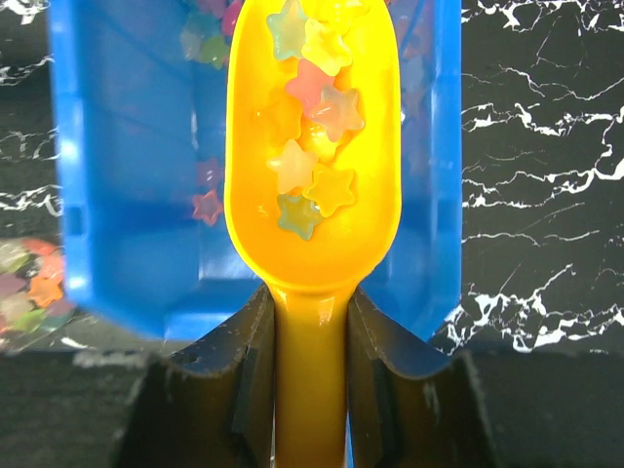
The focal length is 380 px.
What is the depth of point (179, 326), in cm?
18.8
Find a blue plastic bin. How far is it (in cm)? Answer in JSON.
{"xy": [139, 111], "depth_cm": 18.4}
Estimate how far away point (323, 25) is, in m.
0.123
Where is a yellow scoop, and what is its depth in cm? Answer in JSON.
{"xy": [313, 277], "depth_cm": 11.3}
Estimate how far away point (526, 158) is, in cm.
32.4
